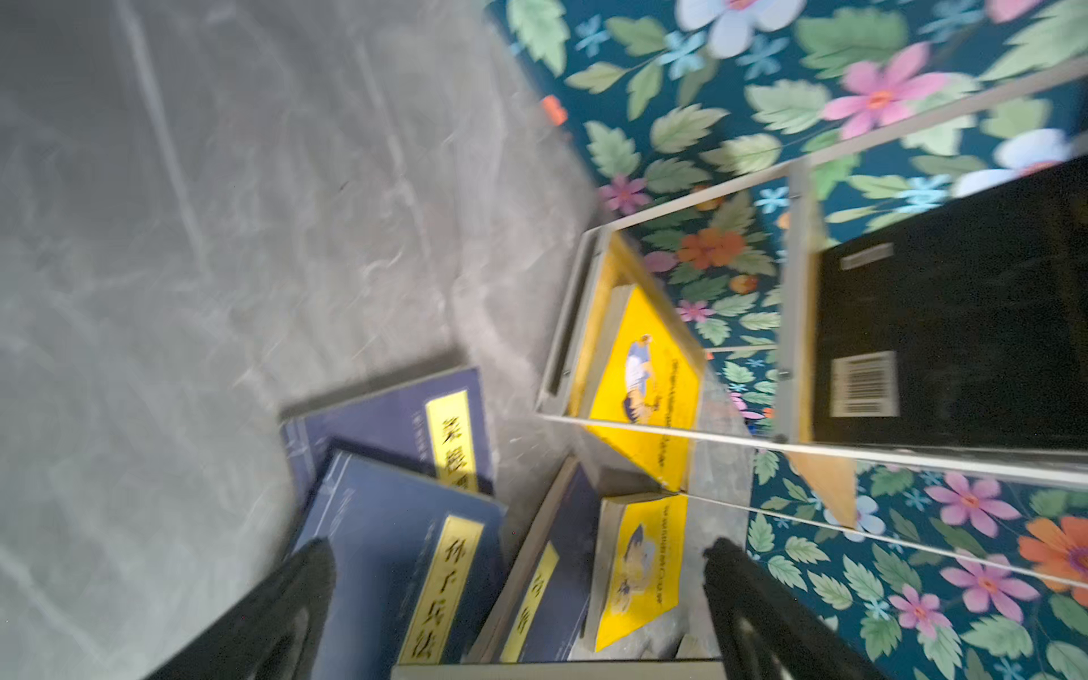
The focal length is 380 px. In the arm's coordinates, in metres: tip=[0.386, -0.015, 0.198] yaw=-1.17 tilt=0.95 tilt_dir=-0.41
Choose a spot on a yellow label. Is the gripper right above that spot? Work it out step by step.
Yellow label: pixel (459, 539)
Going straight down, the gripper lands at: (297, 471)
Offset right in the picture: about 0.099 m
Offset up in the picture: about -0.053 m
Picture right, in the arm's axes = (cos(yaw), sin(yaw)) = (cos(-1.17), sin(-1.17)) = (0.390, -0.921)
Picture up, in the arm's axes = (-sin(yaw), cos(yaw)) = (0.921, 0.390)
Move = offset right * picture right + offset up * picture up = 0.099 * (0.390, -0.921) + (-0.053) * (0.921, 0.390) = (-0.010, -0.112) m
Target = tip + move = (0.386, -0.015) + (-0.010, -0.112) = (0.376, -0.127) m
Distance to move = sqrt((-0.010)^2 + (-0.112)^2) = 0.112 m
Lined up (within 0.02 m)? 0.112 >= 0.02, so no
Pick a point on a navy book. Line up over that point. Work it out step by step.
Navy book: pixel (417, 426)
Going straight down, the gripper lands at: (297, 471)
Offset right in the picture: about 0.071 m
Offset up in the picture: about 0.021 m
Picture right, in the arm's axes = (cos(yaw), sin(yaw)) = (cos(-1.17), sin(-1.17)) = (0.390, -0.921)
Picture up, in the arm's axes = (-sin(yaw), cos(yaw)) = (0.921, 0.390)
Move = offset right * picture right + offset up * picture up = 0.071 * (0.390, -0.921) + 0.021 * (0.921, 0.390) = (0.047, -0.057) m
Target = tip + move = (0.386, -0.015) + (0.047, -0.057) = (0.433, -0.072) m
Distance to move = sqrt(0.047^2 + (-0.057)^2) = 0.074 m
Already lined up (within 0.02 m)? 0.074 >= 0.02, so no
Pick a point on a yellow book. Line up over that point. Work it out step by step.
Yellow book: pixel (640, 530)
Going straight down, the gripper lands at: (297, 471)
Offset right in the picture: about 0.358 m
Offset up in the picture: about -0.105 m
Picture right, in the arm's axes = (cos(yaw), sin(yaw)) = (cos(-1.17), sin(-1.17)) = (0.390, -0.921)
Picture up, in the arm's axes = (-sin(yaw), cos(yaw)) = (0.921, 0.390)
Move = offset right * picture right + offset up * picture up = 0.358 * (0.390, -0.921) + (-0.105) * (0.921, 0.390) = (0.043, -0.371) m
Target = tip + move = (0.386, -0.015) + (0.043, -0.371) = (0.429, -0.386) m
Distance to move = sqrt(0.043^2 + (-0.371)^2) = 0.373 m
Already lined up (within 0.02 m)? 0.373 >= 0.02, so no
